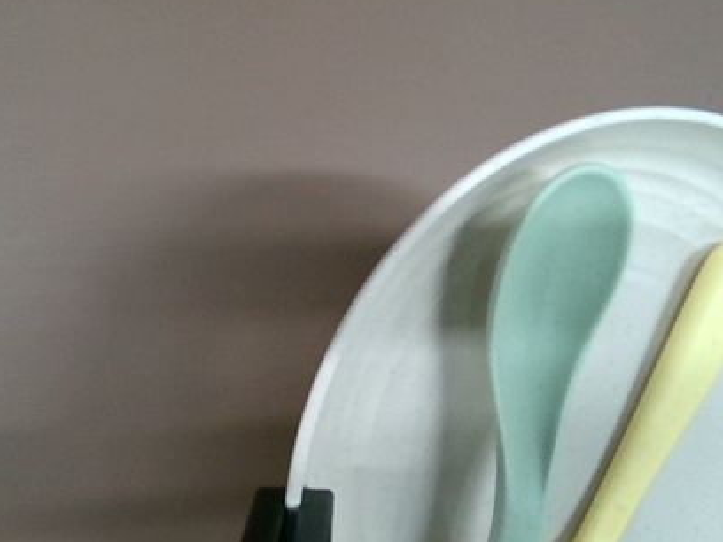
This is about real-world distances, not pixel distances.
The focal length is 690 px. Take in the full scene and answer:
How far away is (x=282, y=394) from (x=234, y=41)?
134mm

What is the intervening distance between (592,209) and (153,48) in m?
0.164

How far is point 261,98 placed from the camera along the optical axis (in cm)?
26.0

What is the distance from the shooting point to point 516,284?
174 mm

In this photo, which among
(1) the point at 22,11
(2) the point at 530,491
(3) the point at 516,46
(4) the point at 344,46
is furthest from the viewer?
(3) the point at 516,46

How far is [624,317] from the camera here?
0.663ft

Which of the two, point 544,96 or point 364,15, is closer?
point 364,15

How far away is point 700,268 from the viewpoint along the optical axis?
0.205 meters

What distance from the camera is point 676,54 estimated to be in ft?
1.026

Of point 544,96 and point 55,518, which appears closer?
point 55,518

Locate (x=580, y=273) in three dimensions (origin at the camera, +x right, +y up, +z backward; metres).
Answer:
(0.058, -0.001, -0.183)

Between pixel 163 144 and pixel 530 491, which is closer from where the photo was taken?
pixel 530 491

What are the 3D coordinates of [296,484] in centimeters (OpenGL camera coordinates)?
(-1.4, -4.6, -14.6)

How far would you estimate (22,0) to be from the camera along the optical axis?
0.769 ft

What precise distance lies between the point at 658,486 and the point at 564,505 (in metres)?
0.032

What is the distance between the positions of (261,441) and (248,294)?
0.187 ft

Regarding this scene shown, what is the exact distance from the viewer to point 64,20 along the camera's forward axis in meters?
0.239

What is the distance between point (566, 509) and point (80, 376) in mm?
170

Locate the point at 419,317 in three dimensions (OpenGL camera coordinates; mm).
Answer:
(15, -12, -176)

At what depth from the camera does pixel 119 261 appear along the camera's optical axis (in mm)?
246

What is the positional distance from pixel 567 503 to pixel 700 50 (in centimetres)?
22.1

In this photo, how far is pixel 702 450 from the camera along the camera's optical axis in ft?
0.709

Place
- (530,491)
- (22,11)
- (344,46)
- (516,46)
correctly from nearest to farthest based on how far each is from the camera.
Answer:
(530,491)
(22,11)
(344,46)
(516,46)
